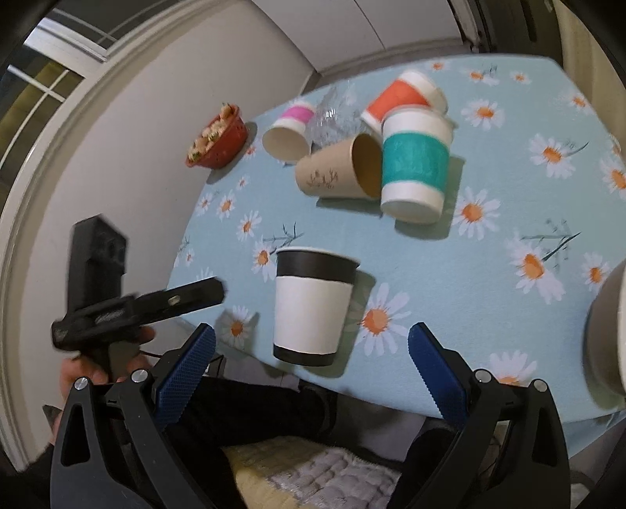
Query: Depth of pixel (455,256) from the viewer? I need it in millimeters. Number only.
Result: 180
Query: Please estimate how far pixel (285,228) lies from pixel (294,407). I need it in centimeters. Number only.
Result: 41.5
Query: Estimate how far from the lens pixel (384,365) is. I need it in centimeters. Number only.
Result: 18.4
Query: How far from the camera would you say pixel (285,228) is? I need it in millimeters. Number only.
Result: 312
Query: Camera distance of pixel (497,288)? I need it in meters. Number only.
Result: 0.149
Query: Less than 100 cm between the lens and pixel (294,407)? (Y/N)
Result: Y.
